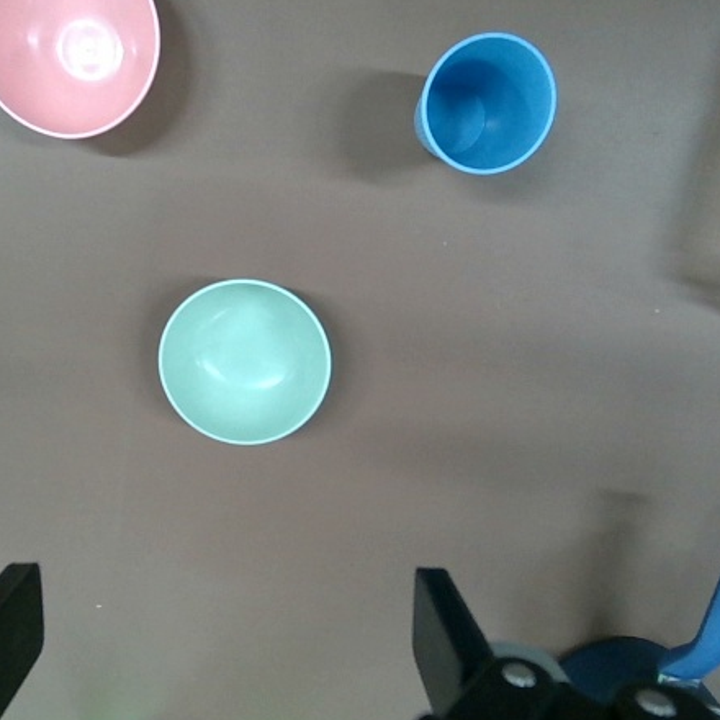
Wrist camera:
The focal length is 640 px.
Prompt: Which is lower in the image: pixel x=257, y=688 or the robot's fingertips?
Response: pixel x=257, y=688

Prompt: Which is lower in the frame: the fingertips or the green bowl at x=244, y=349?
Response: the fingertips

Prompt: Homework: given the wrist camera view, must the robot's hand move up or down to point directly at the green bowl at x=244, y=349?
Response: up

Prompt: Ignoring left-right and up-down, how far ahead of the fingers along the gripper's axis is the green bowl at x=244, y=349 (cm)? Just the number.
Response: 38.1

